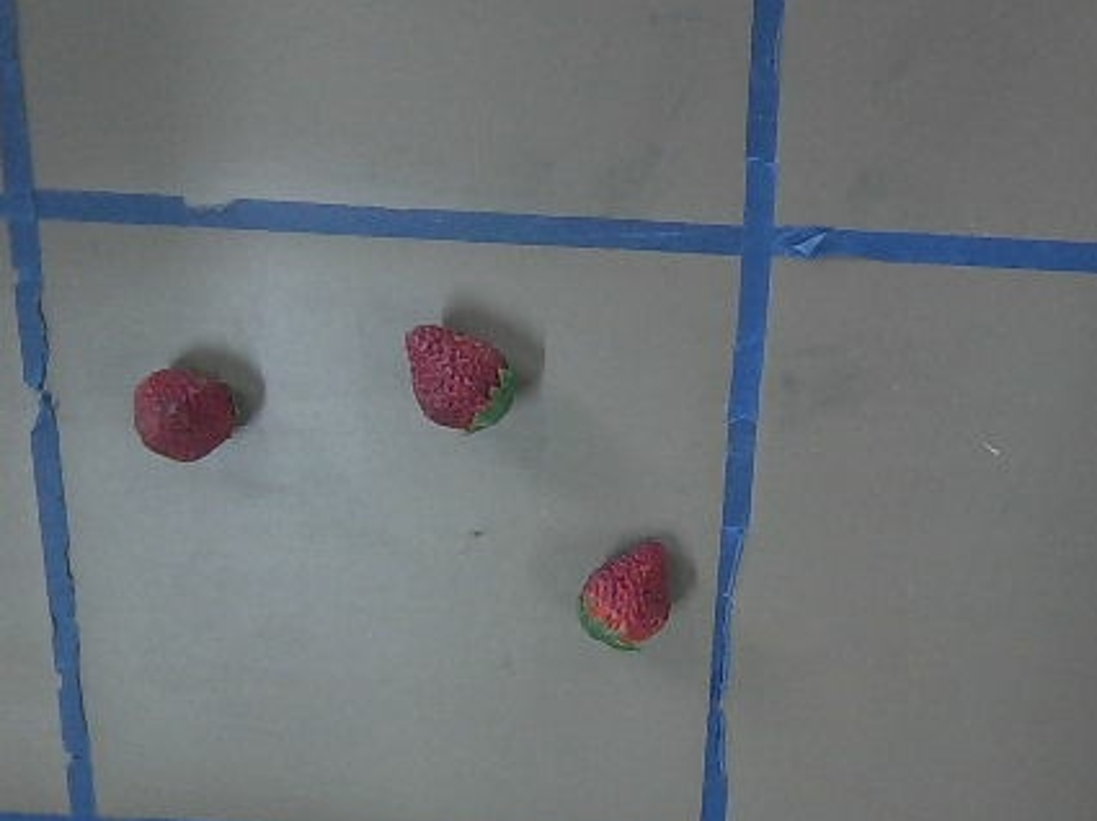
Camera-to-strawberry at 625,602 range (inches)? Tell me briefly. The strawberry at 625,602 sits about 16 in away.
